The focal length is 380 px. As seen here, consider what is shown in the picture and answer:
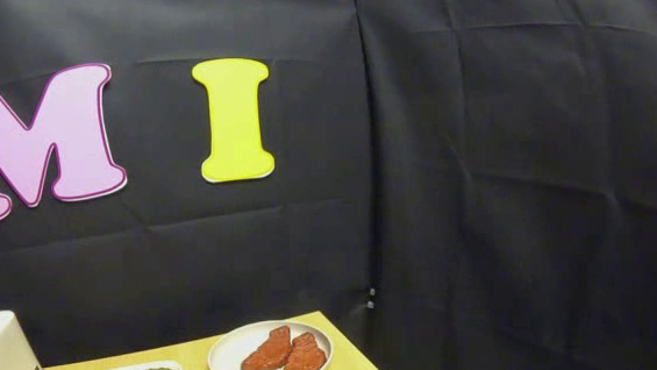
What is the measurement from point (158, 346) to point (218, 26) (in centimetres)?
82.5

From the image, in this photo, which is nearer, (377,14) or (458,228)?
(458,228)

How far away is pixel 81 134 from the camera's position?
1.964 ft

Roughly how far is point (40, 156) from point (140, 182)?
0.705 ft

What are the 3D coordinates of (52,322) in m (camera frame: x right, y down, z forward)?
(-0.546, 0.286, 0.542)

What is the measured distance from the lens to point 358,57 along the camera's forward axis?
970 mm

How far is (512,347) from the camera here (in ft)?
2.336

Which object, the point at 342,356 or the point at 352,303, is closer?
the point at 342,356

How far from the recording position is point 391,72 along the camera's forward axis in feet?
3.101

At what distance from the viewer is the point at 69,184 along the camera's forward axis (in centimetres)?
58.3

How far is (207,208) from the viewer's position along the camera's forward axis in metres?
0.738

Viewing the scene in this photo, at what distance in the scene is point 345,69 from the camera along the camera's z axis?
94.3cm

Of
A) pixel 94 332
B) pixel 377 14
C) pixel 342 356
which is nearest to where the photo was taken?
pixel 342 356

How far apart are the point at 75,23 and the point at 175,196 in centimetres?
49.7

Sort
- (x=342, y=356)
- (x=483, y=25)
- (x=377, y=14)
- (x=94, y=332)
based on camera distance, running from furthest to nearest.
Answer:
1. (x=377, y=14)
2. (x=483, y=25)
3. (x=94, y=332)
4. (x=342, y=356)

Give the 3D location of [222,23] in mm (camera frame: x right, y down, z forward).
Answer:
(-212, -435, 763)

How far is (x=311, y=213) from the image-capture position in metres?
0.877

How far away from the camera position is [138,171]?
2.168 ft

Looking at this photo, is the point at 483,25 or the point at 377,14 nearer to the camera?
the point at 483,25

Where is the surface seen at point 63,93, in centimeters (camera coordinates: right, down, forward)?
(-48.8, -24.0, 57.6)

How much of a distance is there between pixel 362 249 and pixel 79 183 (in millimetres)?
701

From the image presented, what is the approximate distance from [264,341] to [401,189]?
1.830ft

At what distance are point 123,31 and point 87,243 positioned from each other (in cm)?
51.2
